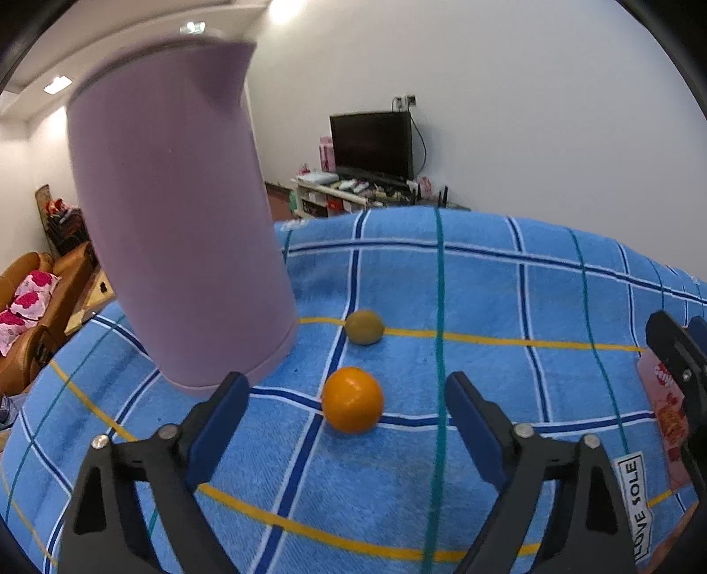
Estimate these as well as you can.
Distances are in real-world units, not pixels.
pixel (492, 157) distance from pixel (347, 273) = 133.6 centimeters
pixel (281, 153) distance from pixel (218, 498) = 355.5 centimeters
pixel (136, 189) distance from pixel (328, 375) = 16.2 centimeters
